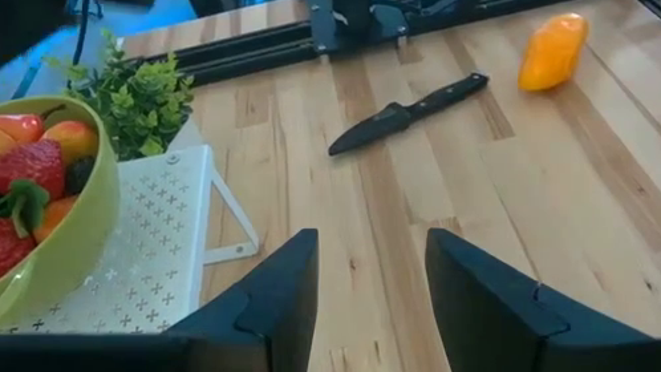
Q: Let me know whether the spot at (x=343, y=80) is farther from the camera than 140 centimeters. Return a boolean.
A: false
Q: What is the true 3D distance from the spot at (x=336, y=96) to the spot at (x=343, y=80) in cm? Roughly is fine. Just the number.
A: 3
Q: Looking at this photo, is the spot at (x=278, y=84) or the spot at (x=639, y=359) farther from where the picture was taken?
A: spot at (x=278, y=84)
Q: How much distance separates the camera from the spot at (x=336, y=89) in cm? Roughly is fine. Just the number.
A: 54
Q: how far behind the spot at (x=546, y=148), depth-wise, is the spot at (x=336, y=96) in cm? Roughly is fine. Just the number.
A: 11
